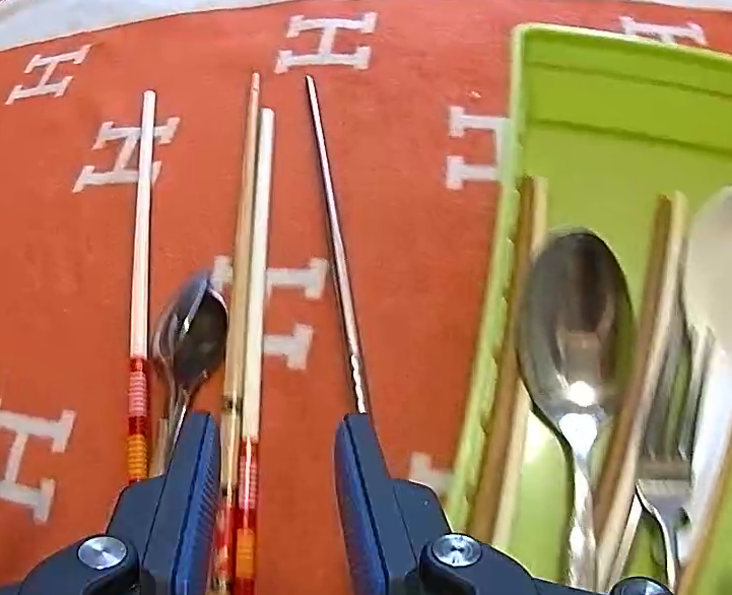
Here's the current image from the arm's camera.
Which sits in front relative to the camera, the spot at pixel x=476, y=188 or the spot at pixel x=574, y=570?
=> spot at pixel x=574, y=570
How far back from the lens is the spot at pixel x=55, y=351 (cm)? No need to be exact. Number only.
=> 23
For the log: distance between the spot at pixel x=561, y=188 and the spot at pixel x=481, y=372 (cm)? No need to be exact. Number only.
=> 11
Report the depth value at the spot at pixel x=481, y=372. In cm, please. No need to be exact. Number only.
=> 16
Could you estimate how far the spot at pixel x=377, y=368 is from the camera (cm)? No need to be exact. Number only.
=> 21
